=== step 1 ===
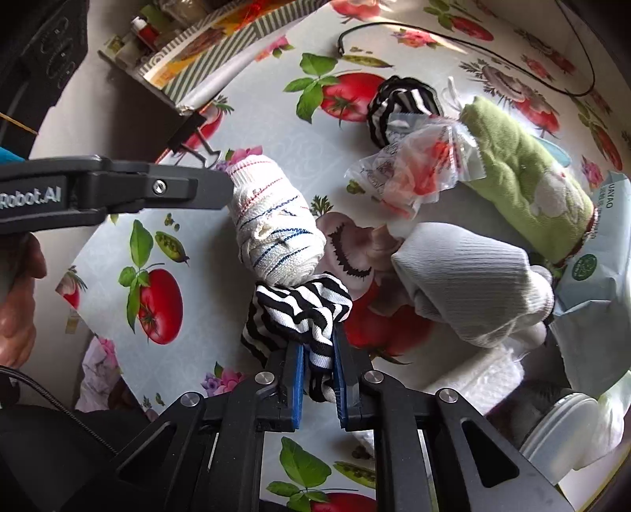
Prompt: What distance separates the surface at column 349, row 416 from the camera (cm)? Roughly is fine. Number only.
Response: 6

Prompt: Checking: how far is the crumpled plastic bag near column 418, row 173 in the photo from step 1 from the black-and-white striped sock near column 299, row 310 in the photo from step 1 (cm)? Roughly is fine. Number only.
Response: 9

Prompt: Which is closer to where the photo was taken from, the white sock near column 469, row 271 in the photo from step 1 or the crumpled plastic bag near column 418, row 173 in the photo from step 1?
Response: white sock

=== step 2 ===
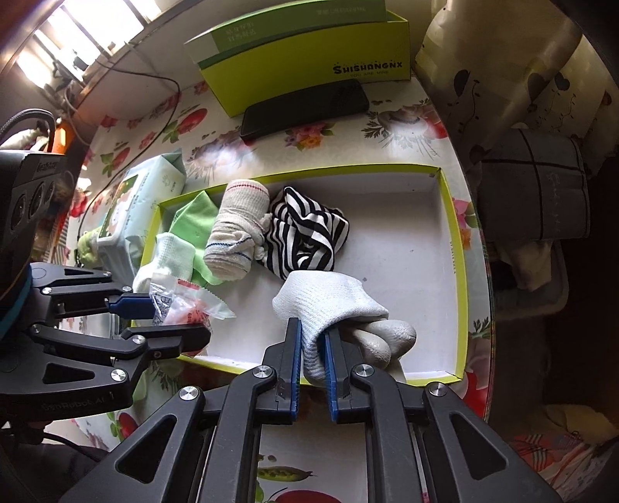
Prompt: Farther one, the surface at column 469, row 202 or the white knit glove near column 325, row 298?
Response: surface at column 469, row 202

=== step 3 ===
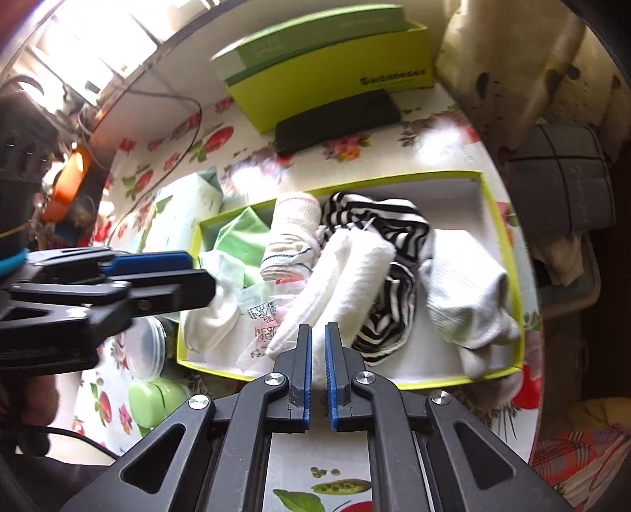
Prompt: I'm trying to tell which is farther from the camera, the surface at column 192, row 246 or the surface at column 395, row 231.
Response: surface at column 192, row 246

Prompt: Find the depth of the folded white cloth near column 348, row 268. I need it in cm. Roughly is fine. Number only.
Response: 15

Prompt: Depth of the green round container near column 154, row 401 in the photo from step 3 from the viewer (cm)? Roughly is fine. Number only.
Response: 17

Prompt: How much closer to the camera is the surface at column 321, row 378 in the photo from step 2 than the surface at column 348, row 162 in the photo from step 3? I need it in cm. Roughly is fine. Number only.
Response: 14

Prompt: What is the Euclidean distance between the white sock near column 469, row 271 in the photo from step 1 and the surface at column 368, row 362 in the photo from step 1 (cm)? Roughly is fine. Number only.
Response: 6

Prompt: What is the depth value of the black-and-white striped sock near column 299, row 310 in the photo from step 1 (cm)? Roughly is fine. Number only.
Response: 11

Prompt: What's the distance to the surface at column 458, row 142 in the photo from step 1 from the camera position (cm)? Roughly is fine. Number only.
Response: 10

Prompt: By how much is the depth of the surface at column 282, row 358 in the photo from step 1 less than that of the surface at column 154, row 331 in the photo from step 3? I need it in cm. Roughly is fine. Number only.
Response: 9

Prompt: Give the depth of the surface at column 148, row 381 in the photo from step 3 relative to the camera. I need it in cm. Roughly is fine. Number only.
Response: 18

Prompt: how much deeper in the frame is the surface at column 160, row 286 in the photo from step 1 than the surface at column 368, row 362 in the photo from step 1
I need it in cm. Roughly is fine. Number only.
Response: 9

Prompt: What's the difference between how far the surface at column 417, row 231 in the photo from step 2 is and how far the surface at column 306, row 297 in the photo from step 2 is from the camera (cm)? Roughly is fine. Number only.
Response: 5

